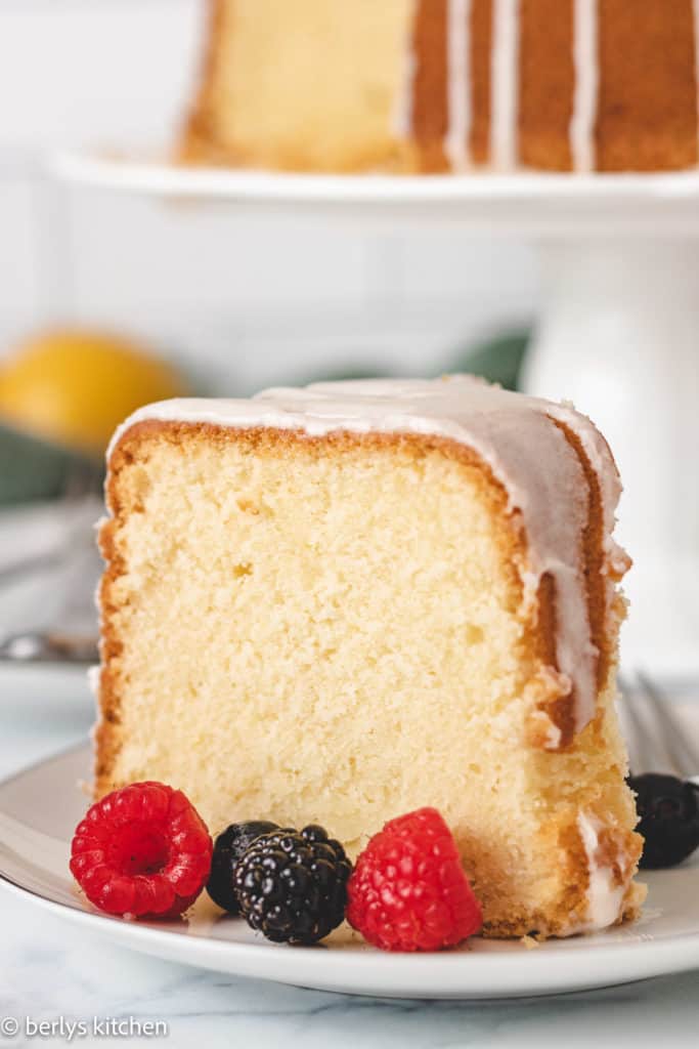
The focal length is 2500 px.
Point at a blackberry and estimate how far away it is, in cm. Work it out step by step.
Location: (294, 884)
Edges: (270, 938), (317, 827)
Apparent size = √((317 − 270)² + (938 − 827)²) = 121 px
Real size ≈ 1.8 cm
Depth = focal length × real size ÷ apparent size = 2500 × 1.8 ÷ 121 = 37.2 cm
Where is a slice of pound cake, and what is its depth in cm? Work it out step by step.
Location: (378, 628)
Edges: (114, 448), (634, 804)
Apparent size = √((634 − 114)² + (804 − 448)²) = 630 px
Real size ≈ 9.7 cm
Depth = focal length × real size ÷ apparent size = 2500 × 9.7 ÷ 630 = 38.5 cm
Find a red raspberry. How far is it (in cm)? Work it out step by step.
Location: (141, 852)
Edges: (71, 863), (211, 841)
Apparent size = √((211 − 71)² + (863 − 841)²) = 142 px
Real size ≈ 2.2 cm
Depth = focal length × real size ÷ apparent size = 2500 × 2.2 ÷ 142 = 38.7 cm
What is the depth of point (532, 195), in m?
0.48
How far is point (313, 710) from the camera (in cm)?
39.6
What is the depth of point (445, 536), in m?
0.38
